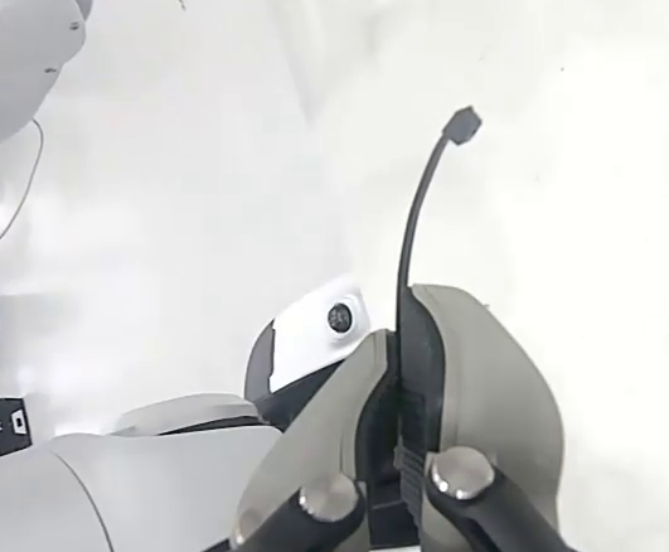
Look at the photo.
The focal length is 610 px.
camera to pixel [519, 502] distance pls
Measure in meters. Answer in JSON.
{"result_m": 0.079}
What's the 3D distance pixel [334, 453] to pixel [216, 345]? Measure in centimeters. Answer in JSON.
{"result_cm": 220.3}
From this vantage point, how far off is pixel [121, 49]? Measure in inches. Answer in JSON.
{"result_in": 108.0}
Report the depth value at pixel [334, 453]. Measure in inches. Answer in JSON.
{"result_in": 3.7}
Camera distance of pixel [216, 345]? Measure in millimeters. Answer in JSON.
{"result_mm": 2249}
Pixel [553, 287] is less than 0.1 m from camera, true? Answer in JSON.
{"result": false}
